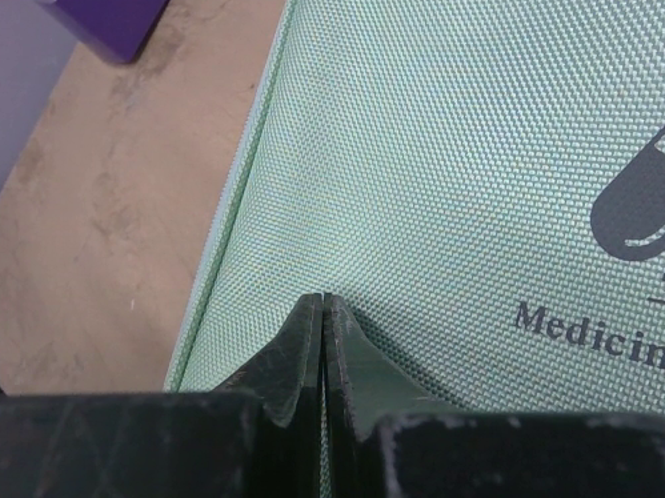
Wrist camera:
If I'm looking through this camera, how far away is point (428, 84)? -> 0.130 meters
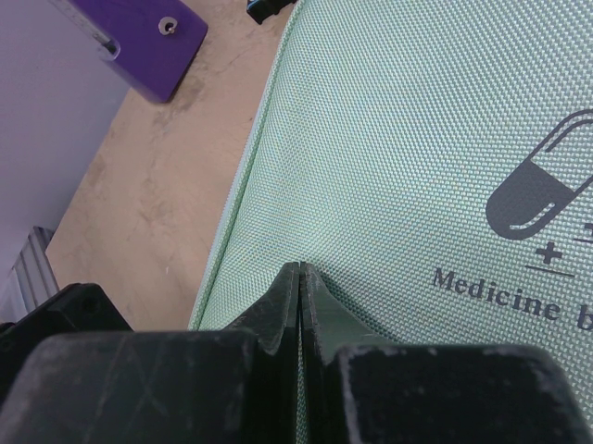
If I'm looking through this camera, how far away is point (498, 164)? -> 0.102 meters
